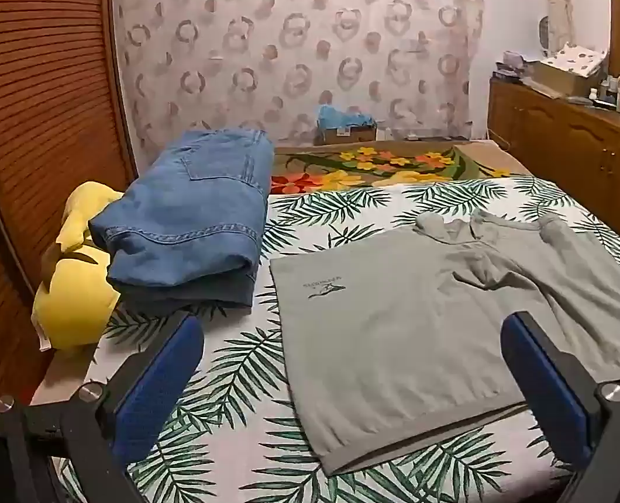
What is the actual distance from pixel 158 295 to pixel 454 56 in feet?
7.407

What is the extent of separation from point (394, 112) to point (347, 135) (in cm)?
39.4

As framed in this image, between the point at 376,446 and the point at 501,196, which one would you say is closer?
the point at 376,446

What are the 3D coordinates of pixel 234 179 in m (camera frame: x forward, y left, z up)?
(0.398, 0.087, 0.080)

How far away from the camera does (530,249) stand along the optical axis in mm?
390

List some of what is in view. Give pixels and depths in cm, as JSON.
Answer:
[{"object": "grey shorts", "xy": [454, 327], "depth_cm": 31.2}, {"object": "yellow plush toy", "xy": [73, 286], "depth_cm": 51.5}, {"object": "leaf-print bed", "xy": [255, 485], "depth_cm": 21.0}]

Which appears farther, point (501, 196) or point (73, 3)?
point (73, 3)

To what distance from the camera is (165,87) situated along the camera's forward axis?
1924 millimetres

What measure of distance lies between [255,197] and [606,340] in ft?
1.291

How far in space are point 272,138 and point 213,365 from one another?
2.026 metres

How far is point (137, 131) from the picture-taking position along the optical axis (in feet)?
6.768

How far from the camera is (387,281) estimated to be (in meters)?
0.376

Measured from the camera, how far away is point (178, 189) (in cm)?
39.2

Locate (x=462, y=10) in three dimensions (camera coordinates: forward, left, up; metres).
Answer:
(1.725, -0.917, 1.487)

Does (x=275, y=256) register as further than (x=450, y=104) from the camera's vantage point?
No

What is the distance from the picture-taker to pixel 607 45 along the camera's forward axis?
4.099 ft

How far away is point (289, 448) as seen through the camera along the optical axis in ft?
0.771

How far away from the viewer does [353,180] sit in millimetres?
1226
